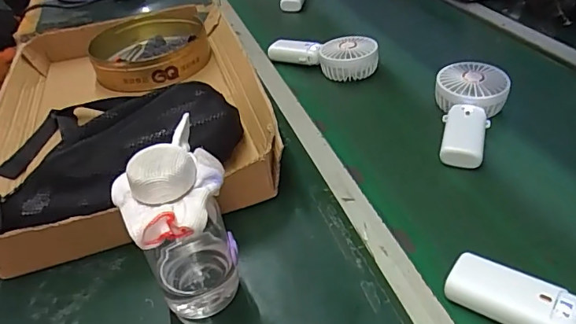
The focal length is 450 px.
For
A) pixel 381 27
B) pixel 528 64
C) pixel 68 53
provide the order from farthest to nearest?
1. pixel 381 27
2. pixel 68 53
3. pixel 528 64

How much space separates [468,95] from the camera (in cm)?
56.4

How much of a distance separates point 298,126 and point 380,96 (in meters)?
0.158

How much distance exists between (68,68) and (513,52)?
0.740m

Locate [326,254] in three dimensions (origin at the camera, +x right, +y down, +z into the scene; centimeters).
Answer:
(3.5, 8.4, 41.2)

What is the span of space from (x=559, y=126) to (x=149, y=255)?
51.2 centimetres

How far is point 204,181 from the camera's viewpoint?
1.047ft

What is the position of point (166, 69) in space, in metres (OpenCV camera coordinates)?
(-0.181, -0.138, 0.677)

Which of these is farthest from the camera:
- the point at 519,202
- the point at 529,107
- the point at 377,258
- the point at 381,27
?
the point at 381,27

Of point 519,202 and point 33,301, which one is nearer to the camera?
point 33,301

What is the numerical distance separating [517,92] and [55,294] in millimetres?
603

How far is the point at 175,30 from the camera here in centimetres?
80.1

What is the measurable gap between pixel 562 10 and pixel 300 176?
1.969 feet

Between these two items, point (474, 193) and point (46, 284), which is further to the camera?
point (474, 193)

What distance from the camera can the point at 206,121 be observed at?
0.517 m

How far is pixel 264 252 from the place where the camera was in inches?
16.75

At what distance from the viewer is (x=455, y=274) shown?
37.3cm

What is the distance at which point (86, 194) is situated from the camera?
452mm

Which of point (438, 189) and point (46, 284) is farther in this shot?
point (438, 189)

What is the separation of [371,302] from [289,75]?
47.4 cm

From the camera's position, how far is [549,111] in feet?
1.952

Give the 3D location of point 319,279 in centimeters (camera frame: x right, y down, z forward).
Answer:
(2.7, 10.1, 39.1)

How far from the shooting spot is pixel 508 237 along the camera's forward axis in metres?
0.444
